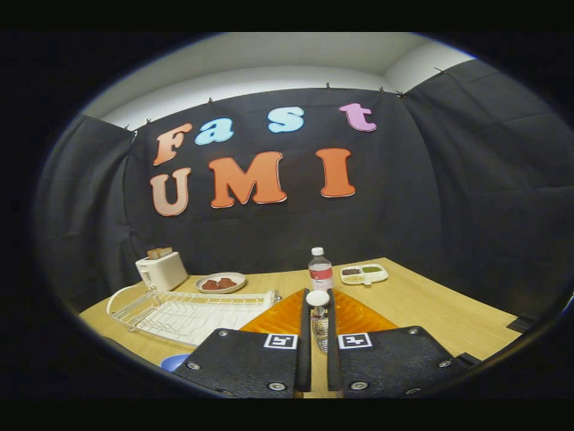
> From the camera, how far is the spot at [457, 146] in centimetres?
54.9cm from the camera.
> Give me the depth of the spot at [399, 251]. [centimetres]
Looks like 76.8cm.
> How far from the camera would you say the spot at [327, 161] is in centimetres?
Roughly 78.8cm.
> How far back from the lens is the spot at [372, 135] in centimetres?
That's 78.1cm.
> Camera-to-spot at [218, 167] range in centimetres?
I'd estimate 82.1cm.
> What's the distance between the spot at [399, 251] and the spot at [327, 161] in centimetres?
It comes to 55.9cm.
> what depth is the spot at [241, 261] at
[centimetres]
Depth: 80.8cm.
